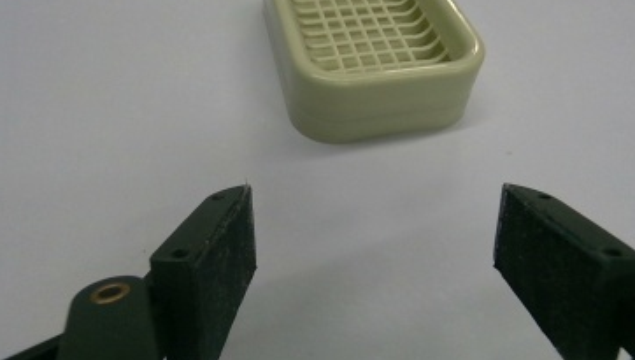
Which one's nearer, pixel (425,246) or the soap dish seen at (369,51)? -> Pixel (425,246)
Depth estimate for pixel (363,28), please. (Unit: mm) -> Approx. 194mm
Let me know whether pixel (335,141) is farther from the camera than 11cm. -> Yes
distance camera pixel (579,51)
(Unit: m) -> Approx. 0.219m
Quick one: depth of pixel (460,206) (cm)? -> Approx. 15.5cm
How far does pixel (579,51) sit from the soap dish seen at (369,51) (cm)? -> Approx. 13.6cm
